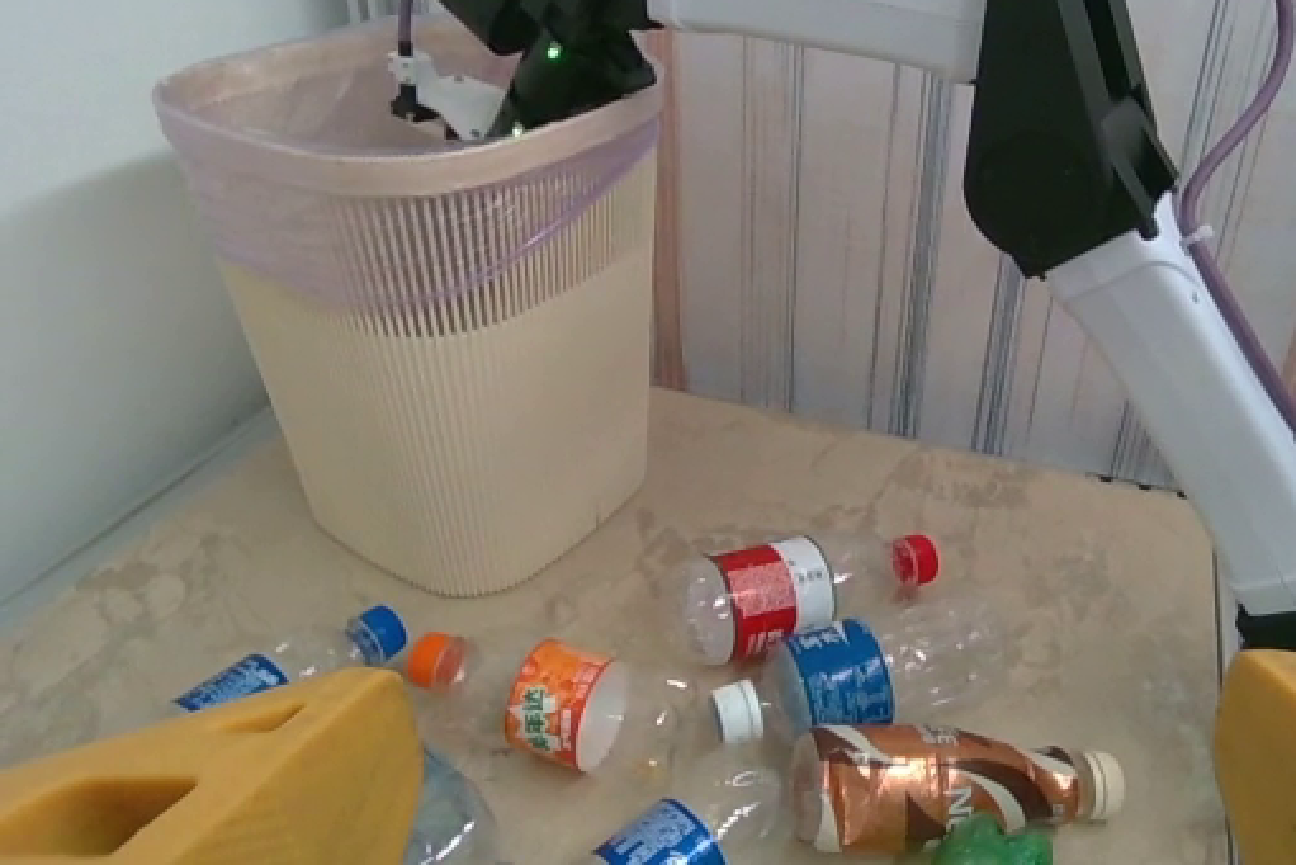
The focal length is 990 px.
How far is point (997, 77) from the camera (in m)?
0.40
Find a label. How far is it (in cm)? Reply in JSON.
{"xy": [665, 856], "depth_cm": 42.4}
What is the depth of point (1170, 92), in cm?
68.4
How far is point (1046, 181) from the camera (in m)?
0.41
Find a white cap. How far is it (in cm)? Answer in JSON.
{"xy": [739, 708], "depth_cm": 50.8}
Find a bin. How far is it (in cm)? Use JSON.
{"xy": [440, 295], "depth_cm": 50.9}
